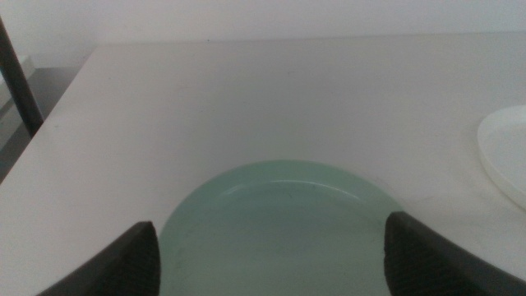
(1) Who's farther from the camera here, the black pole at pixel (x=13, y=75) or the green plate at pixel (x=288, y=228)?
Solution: The black pole
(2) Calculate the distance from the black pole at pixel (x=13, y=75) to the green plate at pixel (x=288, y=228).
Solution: 0.325 m
